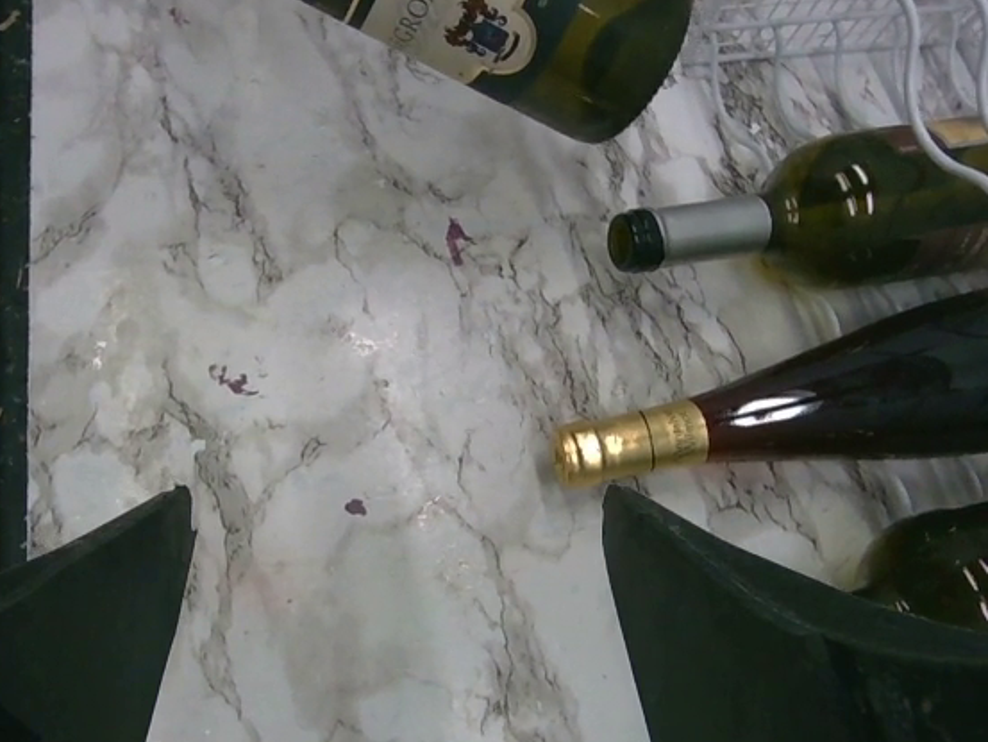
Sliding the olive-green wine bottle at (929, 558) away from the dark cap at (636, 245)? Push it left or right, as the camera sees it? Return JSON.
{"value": "right"}
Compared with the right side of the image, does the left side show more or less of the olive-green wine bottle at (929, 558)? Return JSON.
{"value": "less"}
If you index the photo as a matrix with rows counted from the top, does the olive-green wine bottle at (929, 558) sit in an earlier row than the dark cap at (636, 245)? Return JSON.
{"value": "no"}
